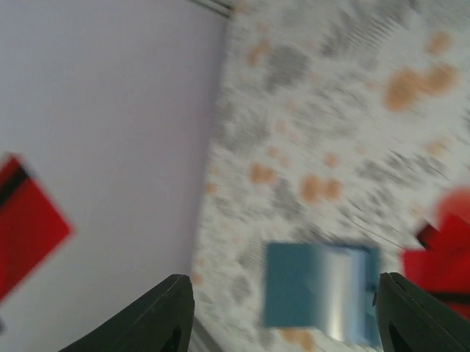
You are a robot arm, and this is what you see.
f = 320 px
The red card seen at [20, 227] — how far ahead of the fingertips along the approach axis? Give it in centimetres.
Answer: 6.5
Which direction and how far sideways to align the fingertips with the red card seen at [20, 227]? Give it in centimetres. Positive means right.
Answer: -14.4
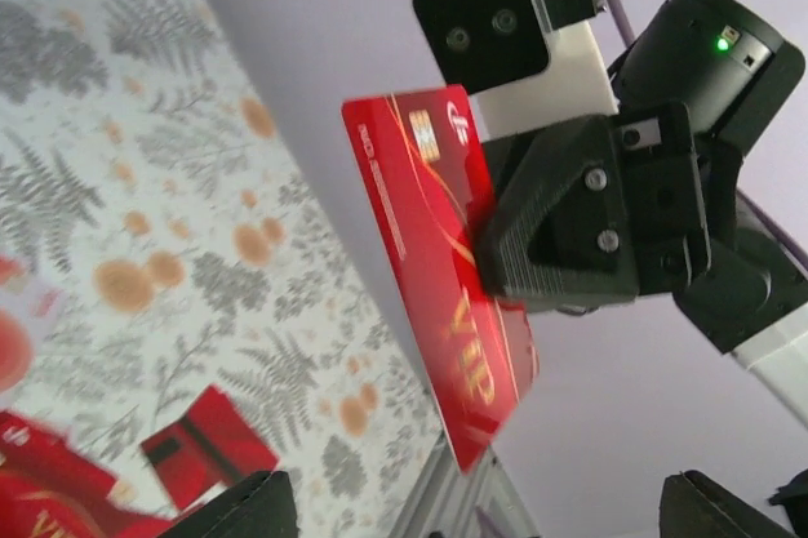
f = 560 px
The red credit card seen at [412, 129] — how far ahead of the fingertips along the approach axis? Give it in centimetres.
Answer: 5.6
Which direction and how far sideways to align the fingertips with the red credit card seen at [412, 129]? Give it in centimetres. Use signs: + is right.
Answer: -1.5
